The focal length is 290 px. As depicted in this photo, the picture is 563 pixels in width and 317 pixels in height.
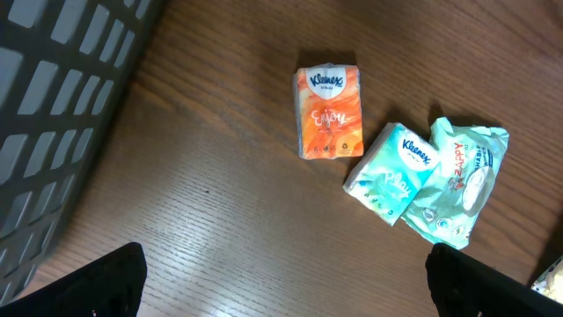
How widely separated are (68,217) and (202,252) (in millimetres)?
119

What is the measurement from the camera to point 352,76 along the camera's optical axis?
23.4 centimetres

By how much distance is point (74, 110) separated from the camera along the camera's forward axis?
166 mm

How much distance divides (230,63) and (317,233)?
0.570 feet

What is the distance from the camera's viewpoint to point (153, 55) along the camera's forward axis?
24.3 centimetres

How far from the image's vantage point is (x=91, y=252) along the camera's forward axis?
255mm

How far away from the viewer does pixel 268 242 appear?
26.7 centimetres

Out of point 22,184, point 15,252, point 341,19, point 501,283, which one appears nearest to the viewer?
point 501,283

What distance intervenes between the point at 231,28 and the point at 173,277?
231 millimetres

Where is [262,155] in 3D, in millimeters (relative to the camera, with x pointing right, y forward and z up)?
(-19, 259, 4)

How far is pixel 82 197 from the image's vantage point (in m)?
0.249

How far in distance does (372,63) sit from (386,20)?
0.132 ft

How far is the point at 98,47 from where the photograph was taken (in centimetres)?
16.0

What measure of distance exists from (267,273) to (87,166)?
0.181m

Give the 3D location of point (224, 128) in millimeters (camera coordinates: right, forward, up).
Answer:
(-52, 254, 28)

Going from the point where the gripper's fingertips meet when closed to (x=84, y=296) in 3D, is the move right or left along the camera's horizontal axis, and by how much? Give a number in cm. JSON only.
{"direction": "left", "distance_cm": 4.7}

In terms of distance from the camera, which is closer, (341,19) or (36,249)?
(36,249)

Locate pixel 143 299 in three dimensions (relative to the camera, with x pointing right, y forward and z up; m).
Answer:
(-0.130, 0.263, -0.130)

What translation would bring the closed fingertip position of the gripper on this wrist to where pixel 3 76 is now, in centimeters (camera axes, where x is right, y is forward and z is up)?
(-10.6, 1.3, 6.5)

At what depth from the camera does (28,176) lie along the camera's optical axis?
153mm

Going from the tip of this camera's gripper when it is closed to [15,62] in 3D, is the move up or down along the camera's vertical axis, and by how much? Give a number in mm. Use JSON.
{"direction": "up", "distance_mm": 71}

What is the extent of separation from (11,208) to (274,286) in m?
0.206

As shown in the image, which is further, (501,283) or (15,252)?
(15,252)

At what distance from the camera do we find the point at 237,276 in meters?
0.268

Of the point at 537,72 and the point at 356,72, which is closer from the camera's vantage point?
the point at 356,72

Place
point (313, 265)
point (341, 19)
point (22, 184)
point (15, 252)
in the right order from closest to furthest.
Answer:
point (22, 184), point (15, 252), point (341, 19), point (313, 265)

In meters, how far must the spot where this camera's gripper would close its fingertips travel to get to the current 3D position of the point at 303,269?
0.193
